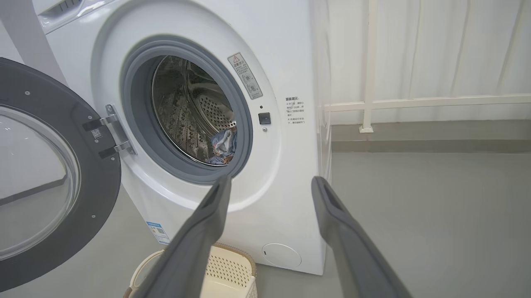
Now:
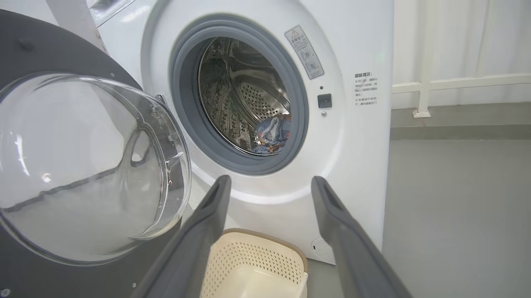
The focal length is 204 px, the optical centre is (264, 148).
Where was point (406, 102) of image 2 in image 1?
[355, 118]
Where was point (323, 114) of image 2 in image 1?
[264, 130]
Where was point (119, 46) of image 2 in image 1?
[69, 55]
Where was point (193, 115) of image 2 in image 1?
[146, 126]
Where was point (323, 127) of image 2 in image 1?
[265, 141]
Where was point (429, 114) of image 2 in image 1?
[372, 130]
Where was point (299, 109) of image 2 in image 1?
[243, 124]
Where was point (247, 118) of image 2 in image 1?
[205, 129]
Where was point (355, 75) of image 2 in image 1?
[286, 98]
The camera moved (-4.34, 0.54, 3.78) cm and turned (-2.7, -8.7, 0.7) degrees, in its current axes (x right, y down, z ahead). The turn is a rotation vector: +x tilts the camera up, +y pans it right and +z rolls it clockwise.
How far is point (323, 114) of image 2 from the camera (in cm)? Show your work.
In image 1: (264, 130)
Lens distortion: small
With the camera's turn undone = (264, 130) rotated by (2.7, 8.7, -0.7) degrees = (295, 120)
Parallax in x = 295 - 323 = -28 px
Pixels from centre = 295 - 264 = 31 px
Depth = (focal length * move right - pixels from centre * move ahead) / parallax = (204 * (-4.34) - 31 * 3.78) / (-28) = (-885.36 - 117.18) / (-28) = -1002.54 / (-28) = 35.8 cm
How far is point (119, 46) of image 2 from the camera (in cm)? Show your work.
In image 1: (69, 55)
Lens distortion: too large to triangulate
Estimated depth: about 44.5 cm
